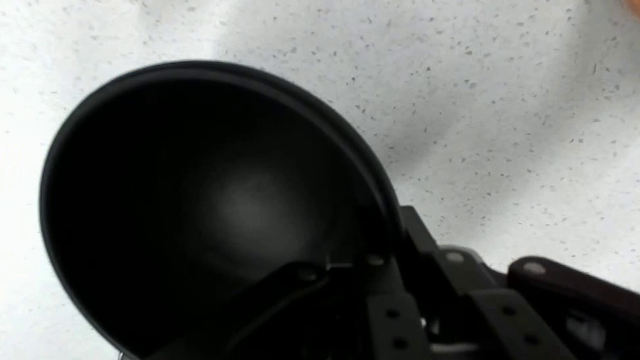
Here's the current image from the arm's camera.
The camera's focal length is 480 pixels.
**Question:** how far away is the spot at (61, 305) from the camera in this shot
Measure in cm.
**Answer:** around 40.3 centimetres

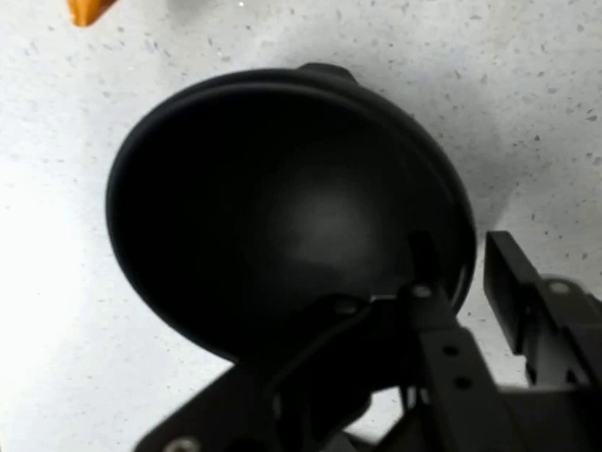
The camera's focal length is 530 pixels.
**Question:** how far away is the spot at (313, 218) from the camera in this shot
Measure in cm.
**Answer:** around 20.8 centimetres

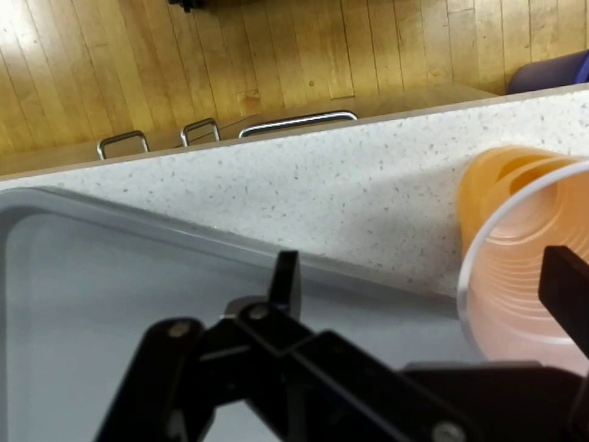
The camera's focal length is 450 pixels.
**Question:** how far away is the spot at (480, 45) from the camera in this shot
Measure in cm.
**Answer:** around 100.3 centimetres

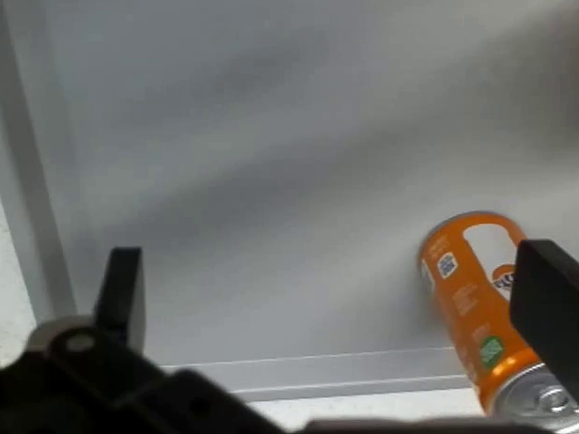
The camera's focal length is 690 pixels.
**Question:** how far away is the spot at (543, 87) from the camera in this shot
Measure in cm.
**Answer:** around 34.0 centimetres

